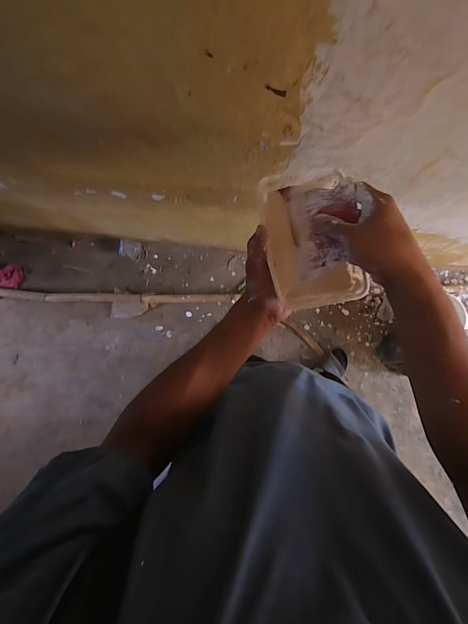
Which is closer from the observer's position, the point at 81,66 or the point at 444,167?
the point at 81,66

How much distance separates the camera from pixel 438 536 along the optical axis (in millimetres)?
259

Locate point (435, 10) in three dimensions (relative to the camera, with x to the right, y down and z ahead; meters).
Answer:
(0.170, -0.253, 0.229)

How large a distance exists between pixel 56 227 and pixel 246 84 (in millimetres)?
1161

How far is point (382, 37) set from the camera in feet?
0.853

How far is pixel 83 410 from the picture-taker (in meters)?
1.410

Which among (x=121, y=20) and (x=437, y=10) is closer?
(x=437, y=10)

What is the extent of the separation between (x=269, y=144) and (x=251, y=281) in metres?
0.235

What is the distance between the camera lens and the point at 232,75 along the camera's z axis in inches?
13.10

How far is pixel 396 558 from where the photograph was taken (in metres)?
0.237

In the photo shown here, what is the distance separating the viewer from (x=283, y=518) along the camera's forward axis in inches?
9.71

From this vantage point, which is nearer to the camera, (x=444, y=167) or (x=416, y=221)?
(x=444, y=167)

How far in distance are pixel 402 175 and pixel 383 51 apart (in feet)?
0.976

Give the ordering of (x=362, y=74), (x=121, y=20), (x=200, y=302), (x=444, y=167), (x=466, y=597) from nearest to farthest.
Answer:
(x=466, y=597)
(x=121, y=20)
(x=362, y=74)
(x=444, y=167)
(x=200, y=302)

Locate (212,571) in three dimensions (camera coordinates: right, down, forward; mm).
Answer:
(-11, 140, 201)

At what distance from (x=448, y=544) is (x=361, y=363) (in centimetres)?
114.7

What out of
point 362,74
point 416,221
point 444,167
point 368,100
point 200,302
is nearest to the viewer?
point 362,74

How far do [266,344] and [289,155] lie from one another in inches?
37.42

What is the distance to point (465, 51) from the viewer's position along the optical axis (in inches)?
10.34

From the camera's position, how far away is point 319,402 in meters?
0.454

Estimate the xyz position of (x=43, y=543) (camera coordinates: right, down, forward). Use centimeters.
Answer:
(-10.5, 12.5, 20.5)

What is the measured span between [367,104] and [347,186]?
10.8 centimetres

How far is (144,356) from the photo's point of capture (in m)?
1.422
